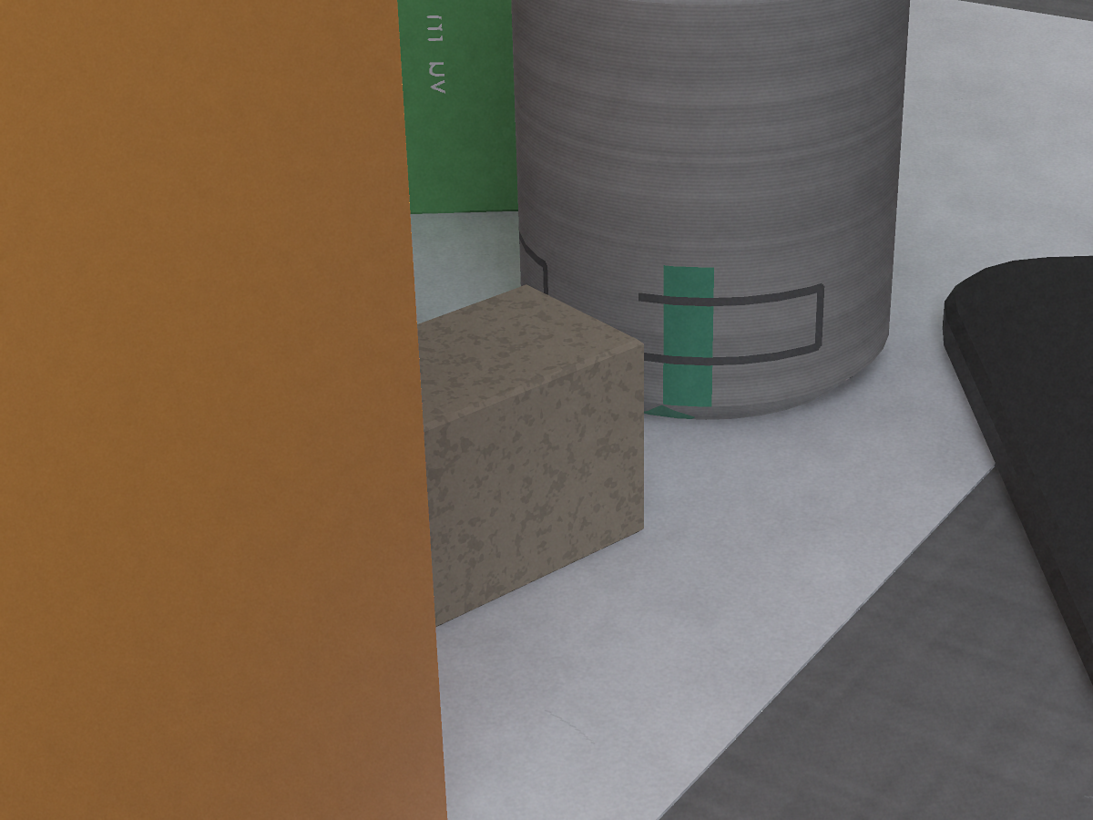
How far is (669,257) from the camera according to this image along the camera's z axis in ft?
1.169

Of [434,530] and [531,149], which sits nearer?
[434,530]

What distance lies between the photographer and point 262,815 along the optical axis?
21.2cm

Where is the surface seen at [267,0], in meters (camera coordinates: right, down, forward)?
(-0.026, -0.038, 0.185)

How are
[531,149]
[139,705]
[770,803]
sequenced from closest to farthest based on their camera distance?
1. [139,705]
2. [770,803]
3. [531,149]

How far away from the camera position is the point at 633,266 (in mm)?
360

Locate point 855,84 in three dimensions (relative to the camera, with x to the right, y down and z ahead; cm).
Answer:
(5.4, -5.7, 34.9)

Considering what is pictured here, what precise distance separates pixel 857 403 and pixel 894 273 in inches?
2.41

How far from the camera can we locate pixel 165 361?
0.589 ft

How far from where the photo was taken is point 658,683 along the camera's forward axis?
0.998ft

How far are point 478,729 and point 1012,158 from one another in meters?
0.257

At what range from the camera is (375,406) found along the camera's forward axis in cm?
22.1

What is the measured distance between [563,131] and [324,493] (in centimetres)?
15.8

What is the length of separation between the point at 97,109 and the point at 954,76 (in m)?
0.416

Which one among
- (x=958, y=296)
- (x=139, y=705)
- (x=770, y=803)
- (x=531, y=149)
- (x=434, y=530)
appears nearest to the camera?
(x=139, y=705)

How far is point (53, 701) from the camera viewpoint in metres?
0.172

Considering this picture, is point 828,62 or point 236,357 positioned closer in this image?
point 236,357

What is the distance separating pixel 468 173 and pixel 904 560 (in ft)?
0.565

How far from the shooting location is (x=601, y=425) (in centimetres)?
32.6

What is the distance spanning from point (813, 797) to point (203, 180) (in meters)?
0.143

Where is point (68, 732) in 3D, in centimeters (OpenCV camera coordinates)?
(-4.2, 2.8, 17.5)

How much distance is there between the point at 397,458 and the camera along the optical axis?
22.9 centimetres
